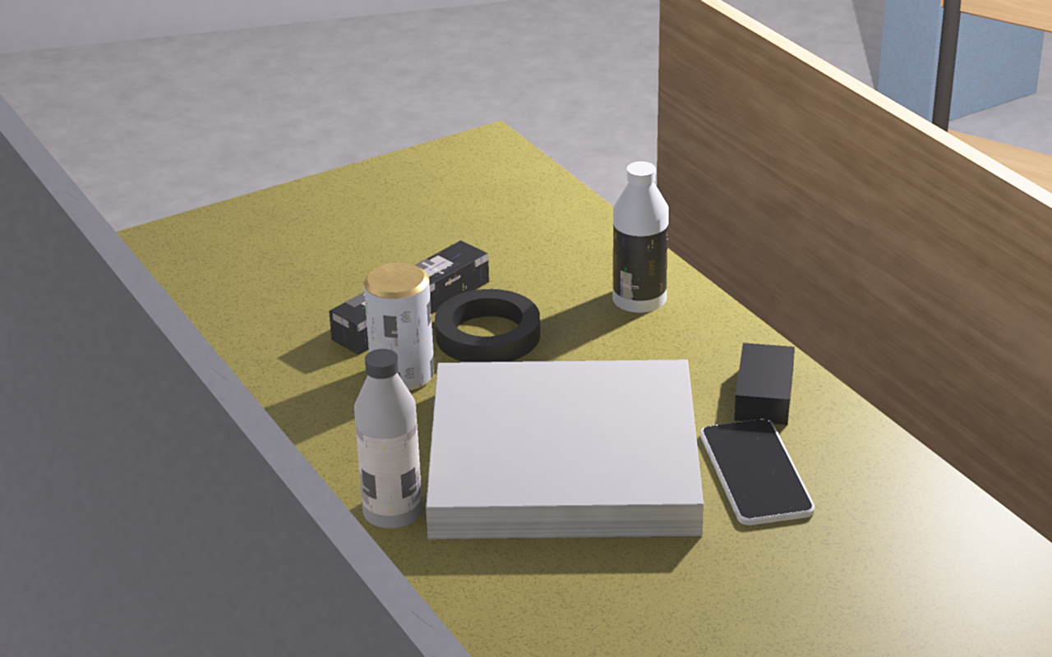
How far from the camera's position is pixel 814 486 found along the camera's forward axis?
1.87 metres

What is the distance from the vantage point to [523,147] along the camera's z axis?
2.47 metres

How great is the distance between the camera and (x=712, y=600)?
1.74m

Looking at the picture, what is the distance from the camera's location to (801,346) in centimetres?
253.8

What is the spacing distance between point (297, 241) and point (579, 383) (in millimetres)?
480

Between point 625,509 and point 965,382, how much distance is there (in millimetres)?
628

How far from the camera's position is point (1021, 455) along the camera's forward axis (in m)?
2.21

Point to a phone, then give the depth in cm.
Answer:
(756, 472), 188.1 cm

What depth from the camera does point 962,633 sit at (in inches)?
66.81

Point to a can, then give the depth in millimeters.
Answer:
(401, 319), 1967 millimeters

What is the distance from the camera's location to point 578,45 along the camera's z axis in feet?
15.28

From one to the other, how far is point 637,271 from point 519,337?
0.507ft

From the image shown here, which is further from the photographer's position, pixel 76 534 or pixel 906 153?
pixel 906 153

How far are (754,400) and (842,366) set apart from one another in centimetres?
54.8

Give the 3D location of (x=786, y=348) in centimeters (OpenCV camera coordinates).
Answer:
(27.0, 2.1, 201.7)

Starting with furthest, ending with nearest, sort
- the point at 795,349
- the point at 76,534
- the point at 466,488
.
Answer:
the point at 795,349 > the point at 466,488 > the point at 76,534

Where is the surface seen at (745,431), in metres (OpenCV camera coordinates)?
(0.218, 0.102, 1.937)

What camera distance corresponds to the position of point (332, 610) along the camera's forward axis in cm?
110.4

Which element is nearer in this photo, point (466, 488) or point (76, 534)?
point (76, 534)
